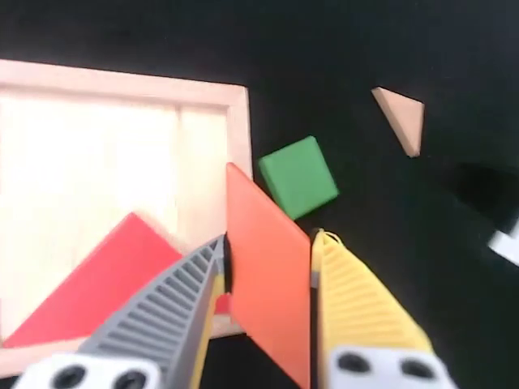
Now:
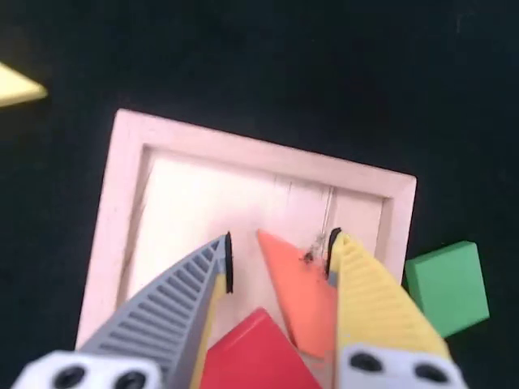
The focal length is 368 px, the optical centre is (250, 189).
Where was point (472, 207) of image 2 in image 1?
[311, 112]
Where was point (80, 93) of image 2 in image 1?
out of view
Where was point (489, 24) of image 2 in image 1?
out of view
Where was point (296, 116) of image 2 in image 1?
[132, 48]
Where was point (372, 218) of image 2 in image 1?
[221, 129]
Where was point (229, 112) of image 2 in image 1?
[66, 50]
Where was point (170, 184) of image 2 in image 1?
[18, 117]
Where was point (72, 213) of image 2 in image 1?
out of view
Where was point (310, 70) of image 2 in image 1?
[138, 8]
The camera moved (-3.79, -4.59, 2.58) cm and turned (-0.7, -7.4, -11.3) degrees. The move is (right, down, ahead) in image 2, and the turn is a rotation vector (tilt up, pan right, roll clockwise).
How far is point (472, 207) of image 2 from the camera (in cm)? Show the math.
Same point in image 1: (311, 112)
Lens distortion: small
Corrected for the turn = (311, 112) rotated by (0.7, 7.4, 11.3) degrees = (376, 123)
Disparity in x = 376 - 472 = -96 px
Pixels from centre = 376 - 250 = 126 px
Depth = (focal length * move right - pixels from centre * move ahead) / disparity = (368 * (-3.79) - 126 * 2.58) / (-96) = (-1394.72 - 325.08) / (-96) = -1719.8 / (-96) = 17.9 cm
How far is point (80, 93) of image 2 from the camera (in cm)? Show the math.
Same point in image 1: out of view, so can't triangulate
Estimated depth ~ 12.9 cm
